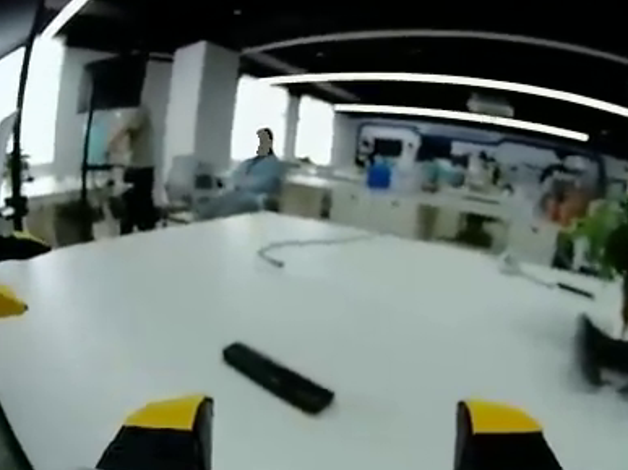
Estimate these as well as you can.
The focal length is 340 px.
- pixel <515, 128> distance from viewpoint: 4.4 m
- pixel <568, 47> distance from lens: 2.4 m
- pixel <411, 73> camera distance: 4.4 m
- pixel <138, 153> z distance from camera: 2.4 m
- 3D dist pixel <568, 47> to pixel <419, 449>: 3.9 m
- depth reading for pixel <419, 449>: 0.3 m
